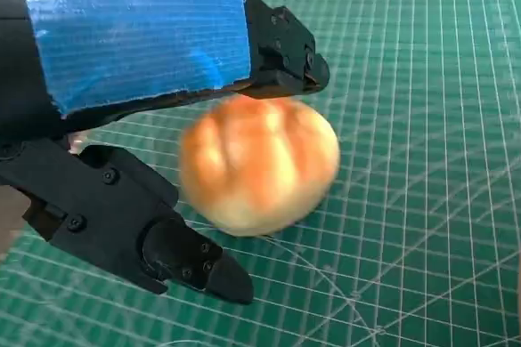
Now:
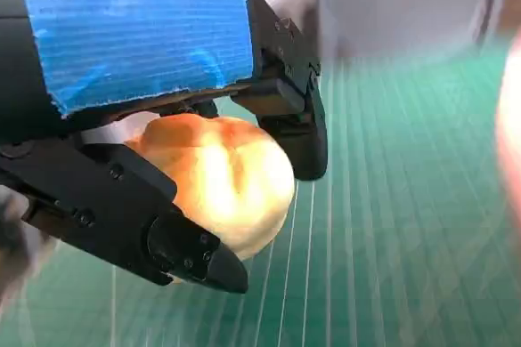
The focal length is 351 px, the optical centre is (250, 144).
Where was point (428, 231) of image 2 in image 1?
[450, 158]
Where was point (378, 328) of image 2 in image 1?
[385, 236]
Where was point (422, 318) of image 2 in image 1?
[425, 234]
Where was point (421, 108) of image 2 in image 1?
[477, 19]
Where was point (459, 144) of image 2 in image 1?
[506, 70]
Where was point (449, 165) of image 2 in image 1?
[487, 93]
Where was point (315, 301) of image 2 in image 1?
[335, 204]
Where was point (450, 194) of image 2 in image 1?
[480, 124]
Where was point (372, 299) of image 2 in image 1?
[385, 211]
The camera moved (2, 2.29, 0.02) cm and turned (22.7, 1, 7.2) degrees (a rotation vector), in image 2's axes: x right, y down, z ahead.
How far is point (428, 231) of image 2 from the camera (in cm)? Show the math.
Match in image 1: (450, 158)
Lens distortion: small
With the camera's turn undone = (450, 158) rotated by (-22.7, -1, -7.2) degrees = (468, 278)
Parallax in y = 278 - 231 = 47 px
Pixels from centre = 278 - 144 = 134 px
Depth = (focal length × move down - pixels from centre × move ahead) / parallax = (351 × 2.29 - 134 × 0.02) / 47 = (803.79 - 2.68) / 47 = 801.11 / 47 = 17.0 cm
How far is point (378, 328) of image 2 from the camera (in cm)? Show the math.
Match in image 1: (385, 236)
Lens distortion: small
With the camera's turn undone = (385, 236) rotated by (-22.7, -1, -7.2) degrees = (427, 387)
Parallax in y = 387 - 328 = 59 px
Pixels from centre = 387 - 144 = 243 px
Depth = (focal length × move down - pixels from centre × move ahead) / parallax = (351 × 2.29 - 243 × 0.02) / 59 = (803.79 - 4.86) / 59 = 798.93 / 59 = 13.5 cm
